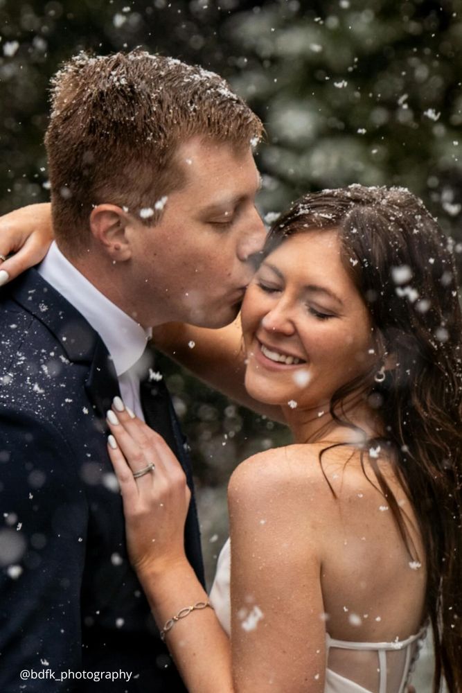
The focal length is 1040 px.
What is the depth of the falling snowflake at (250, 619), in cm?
250.8
